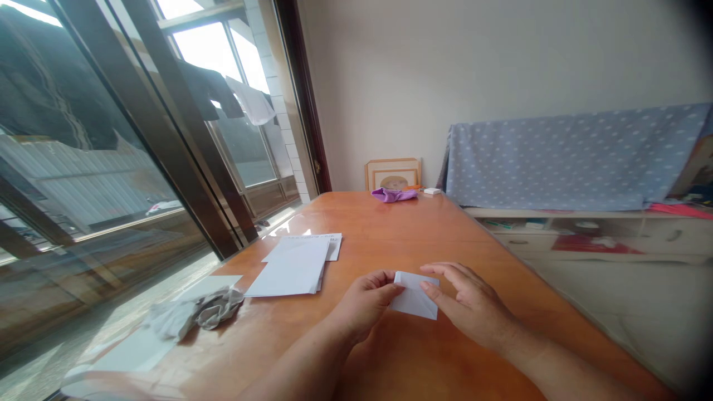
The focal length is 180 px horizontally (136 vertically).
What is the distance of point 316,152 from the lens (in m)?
1.348

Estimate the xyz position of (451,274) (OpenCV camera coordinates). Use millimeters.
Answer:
(137, 135, 263)

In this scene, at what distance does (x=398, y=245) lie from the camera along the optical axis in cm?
54.4

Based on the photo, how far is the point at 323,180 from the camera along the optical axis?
146.9 cm

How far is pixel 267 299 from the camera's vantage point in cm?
37.6

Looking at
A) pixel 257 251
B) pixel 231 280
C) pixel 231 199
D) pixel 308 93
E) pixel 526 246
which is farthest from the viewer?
pixel 526 246

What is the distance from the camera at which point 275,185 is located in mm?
3257

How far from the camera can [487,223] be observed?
1439 mm

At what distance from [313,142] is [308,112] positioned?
0.242 meters

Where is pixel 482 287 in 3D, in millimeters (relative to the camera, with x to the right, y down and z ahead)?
(165, 144, 238)

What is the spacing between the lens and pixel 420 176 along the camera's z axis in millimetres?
1590

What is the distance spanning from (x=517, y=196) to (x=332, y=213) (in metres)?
1.404

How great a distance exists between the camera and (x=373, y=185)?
164.8 centimetres

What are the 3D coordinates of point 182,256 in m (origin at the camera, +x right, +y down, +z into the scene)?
(-1.946, 0.740, 1.972)

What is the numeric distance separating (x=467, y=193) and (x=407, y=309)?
136.0cm

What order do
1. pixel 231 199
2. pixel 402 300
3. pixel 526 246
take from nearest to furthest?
pixel 402 300
pixel 231 199
pixel 526 246

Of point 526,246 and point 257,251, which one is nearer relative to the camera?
point 257,251

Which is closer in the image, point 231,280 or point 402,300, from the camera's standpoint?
point 402,300

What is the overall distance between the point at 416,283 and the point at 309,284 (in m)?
0.228

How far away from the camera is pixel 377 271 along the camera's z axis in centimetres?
31.0

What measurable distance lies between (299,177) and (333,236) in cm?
112.7

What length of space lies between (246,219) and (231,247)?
0.478 ft

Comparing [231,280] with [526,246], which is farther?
[526,246]
